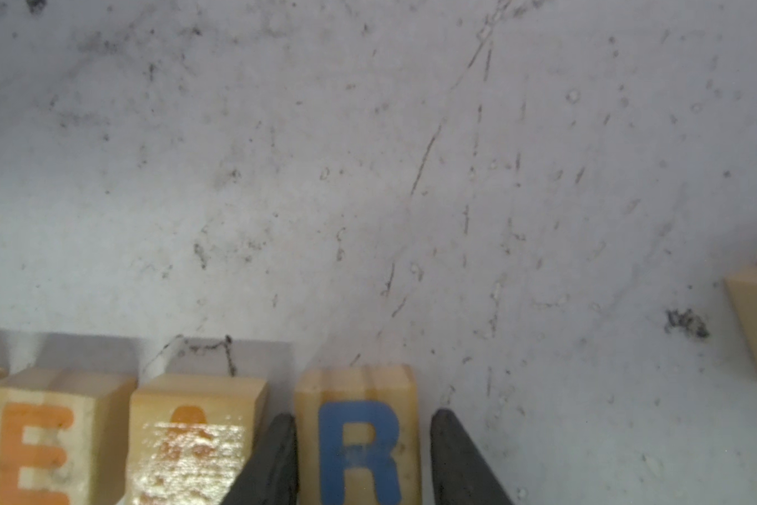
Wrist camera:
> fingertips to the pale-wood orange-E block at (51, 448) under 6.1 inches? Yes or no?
yes
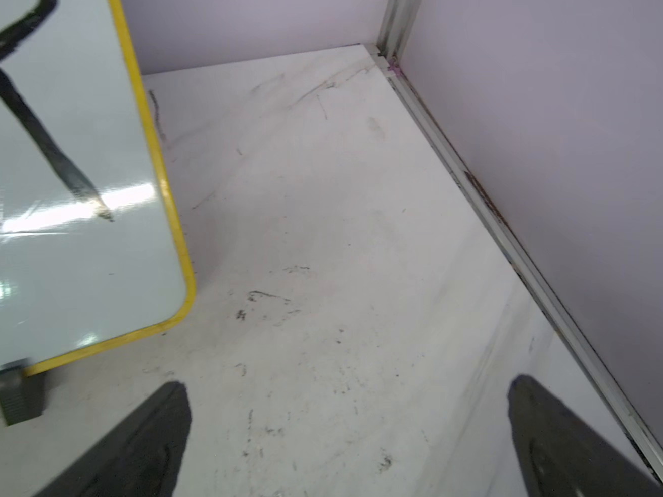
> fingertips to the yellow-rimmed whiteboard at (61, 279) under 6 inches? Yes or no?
no
